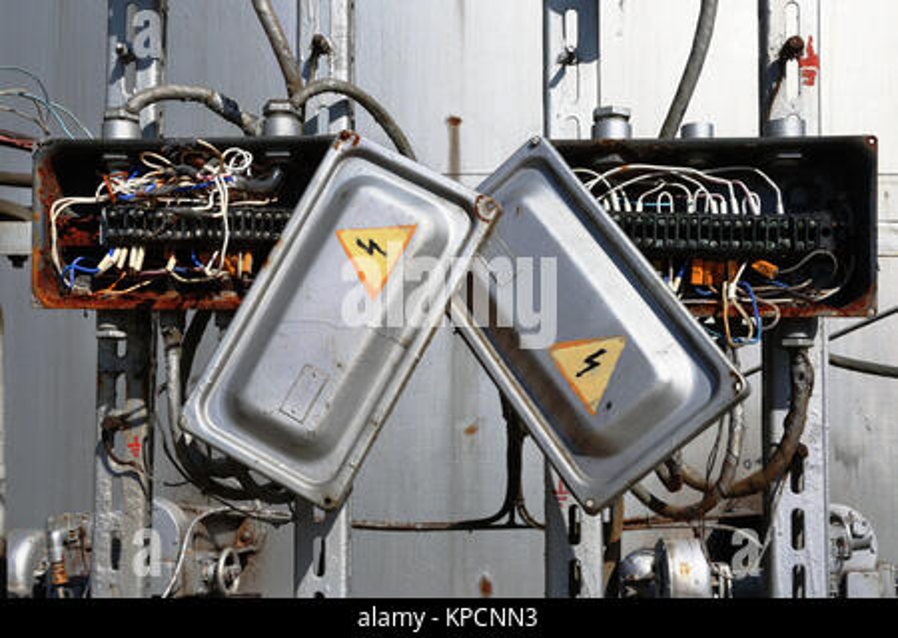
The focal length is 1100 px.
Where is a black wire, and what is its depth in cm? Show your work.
Pixel: (362, 102)
Edge pixels: (310, 82), (414, 152)
Apparent span = sqrt((414 - 310)^2 + (152 - 82)^2) = 125 px
Physical span: about 16.6 cm
Depth = focal length * physical span / apparent span = 1100 * 16.6 / 125 = 146.1 cm
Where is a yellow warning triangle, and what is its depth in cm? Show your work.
Pixel: (376, 252)
Edge pixels: (358, 274), (396, 226)
Apparent span = sqrt((396 - 358)^2 + (274 - 226)^2) = 61 px
Physical span: about 7.3 cm
Depth = focal length * physical span / apparent span = 1100 * 7.3 / 61 = 131.6 cm
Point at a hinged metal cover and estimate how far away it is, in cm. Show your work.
Pixel: (585, 333)
Edge pixels: (501, 170), (653, 465)
Apparent span = sqrt((653 - 501)^2 + (465 - 170)^2) = 332 px
Physical span: about 39.1 cm
Depth = focal length * physical span / apparent span = 1100 * 39.1 / 332 = 129.5 cm
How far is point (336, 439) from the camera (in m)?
1.298
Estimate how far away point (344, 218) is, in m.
1.323
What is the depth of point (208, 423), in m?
1.287
